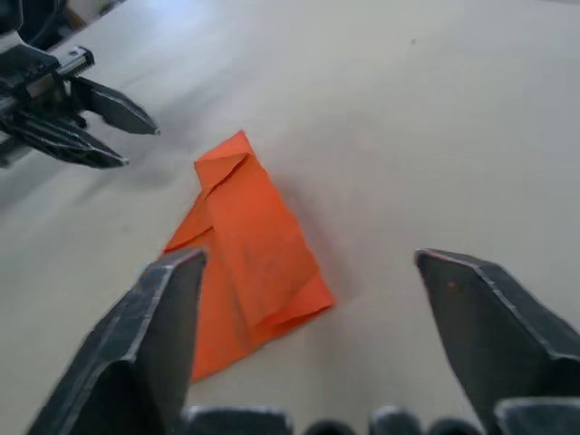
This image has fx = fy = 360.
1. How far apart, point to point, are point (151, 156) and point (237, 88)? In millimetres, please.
83 mm
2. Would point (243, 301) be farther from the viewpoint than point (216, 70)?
No
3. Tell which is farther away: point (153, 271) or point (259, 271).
Point (259, 271)
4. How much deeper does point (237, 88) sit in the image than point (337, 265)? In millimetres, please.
120 mm
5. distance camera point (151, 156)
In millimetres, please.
258 mm
